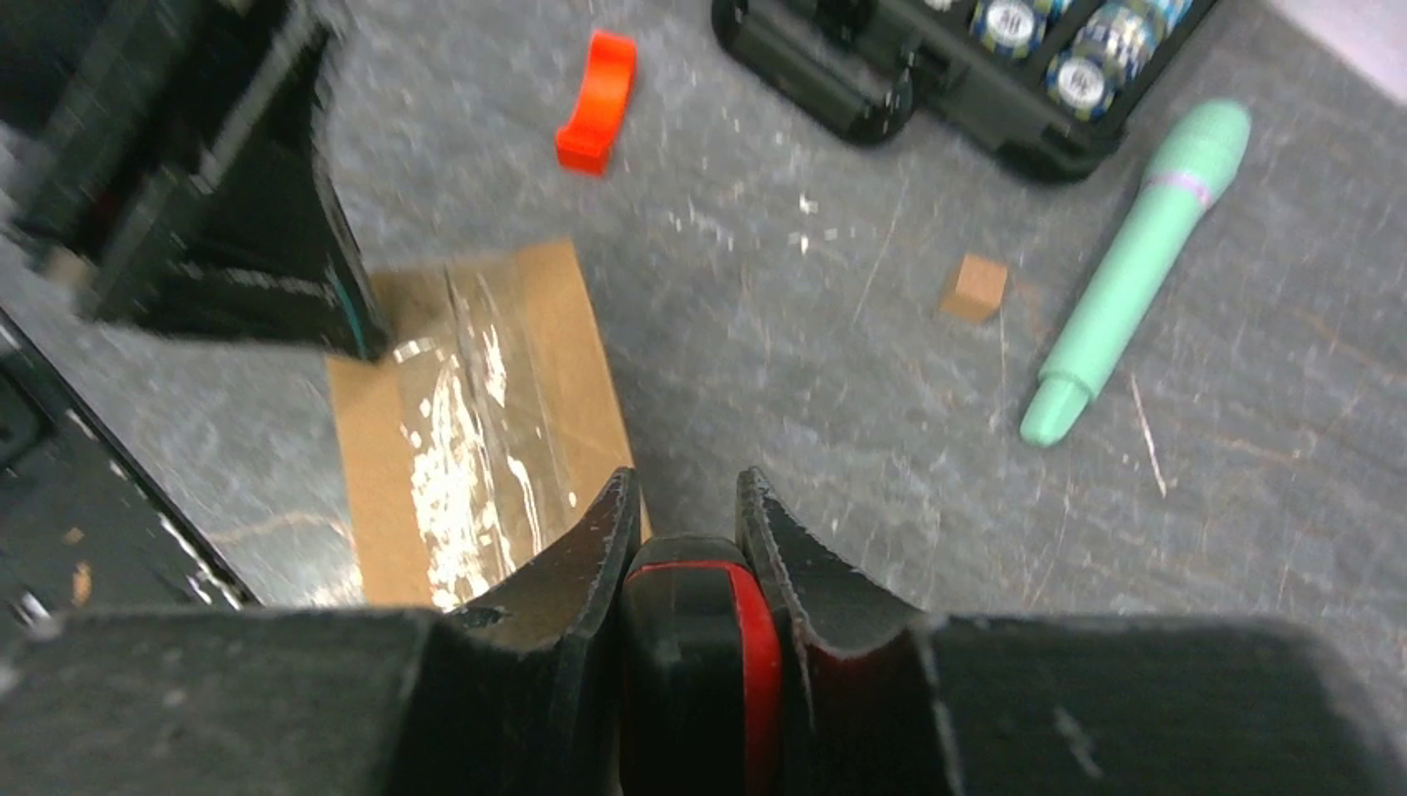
The small brown cube: how wide (centimeters)?
Answer: 2.8 cm.
Any idea how far the orange-red clip seen at (598, 100) is from the express box seen at (481, 398)?
[A] 39.2 cm [B] 14.1 cm [C] 65.4 cm [D] 23.5 cm
Answer: D
Now determine: the express box or the orange-red clip, which is farther from the camera?
[A] the express box [B] the orange-red clip
Answer: B
I'd like the distance from the camera to the small brown cube.
[A] 38.5 cm [B] 21.7 cm
Answer: A
How far from the camera would you say the mint-green stick is?
[A] 281.8 cm [B] 145.6 cm [C] 75.2 cm [D] 38.9 cm
Answer: D
